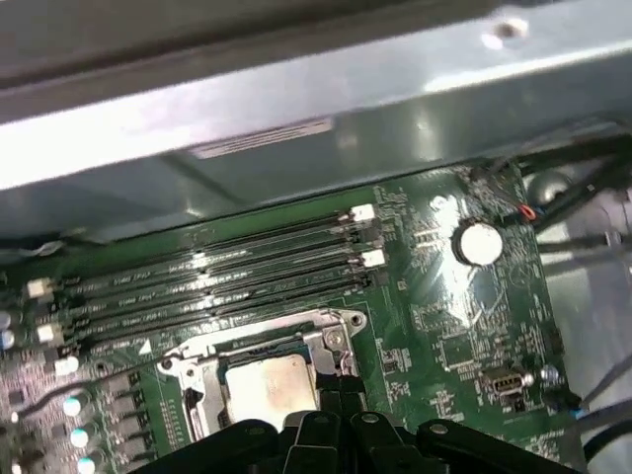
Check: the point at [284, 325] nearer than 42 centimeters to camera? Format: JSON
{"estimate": true}
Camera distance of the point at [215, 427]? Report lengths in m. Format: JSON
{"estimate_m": 0.183}
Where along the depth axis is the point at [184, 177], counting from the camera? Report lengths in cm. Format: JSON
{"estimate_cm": 10.4}
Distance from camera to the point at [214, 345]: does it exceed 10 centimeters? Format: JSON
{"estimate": true}
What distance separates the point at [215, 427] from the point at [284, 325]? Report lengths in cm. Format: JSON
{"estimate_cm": 5.7}
